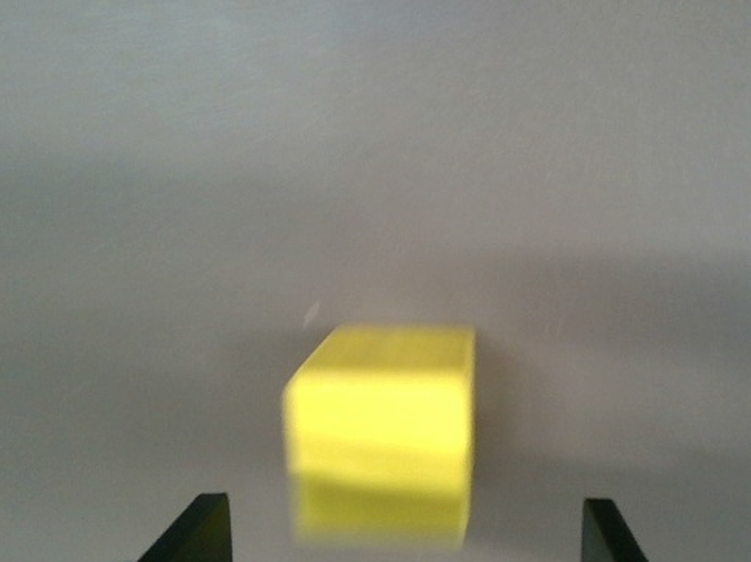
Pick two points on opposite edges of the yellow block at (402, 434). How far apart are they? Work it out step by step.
True size: about 5.1 cm
Endpoints: (285, 434), (471, 434)
Size in pixels = 471 - 285 = 186 px
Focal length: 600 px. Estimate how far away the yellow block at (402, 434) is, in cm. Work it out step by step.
Depth = focal length * true size / size in pixels = 600 * 5.1 / 186 = 16.5 cm
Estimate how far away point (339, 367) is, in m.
0.170
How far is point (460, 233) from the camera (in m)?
0.198
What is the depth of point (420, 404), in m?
0.160
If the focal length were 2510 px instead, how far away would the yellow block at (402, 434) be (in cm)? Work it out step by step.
Depth = focal length * true size / size in pixels = 2510 * 5.1 / 186 = 68.8 cm
